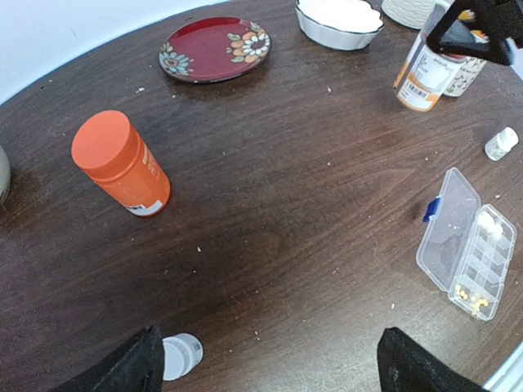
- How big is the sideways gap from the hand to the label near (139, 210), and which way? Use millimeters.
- left by 127 mm
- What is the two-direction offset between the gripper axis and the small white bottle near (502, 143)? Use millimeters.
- right by 313 mm; up by 49 mm
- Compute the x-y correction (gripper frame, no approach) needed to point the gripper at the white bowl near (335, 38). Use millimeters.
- right by 90 mm; up by 164 mm
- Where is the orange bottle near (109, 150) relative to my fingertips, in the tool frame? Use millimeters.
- left by 114 mm; up by 52 mm; forward by 105 mm
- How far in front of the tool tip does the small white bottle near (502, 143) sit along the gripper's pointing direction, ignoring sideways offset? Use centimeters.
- about 22.5 cm
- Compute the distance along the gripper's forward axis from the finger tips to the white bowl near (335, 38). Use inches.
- about 13.5 in
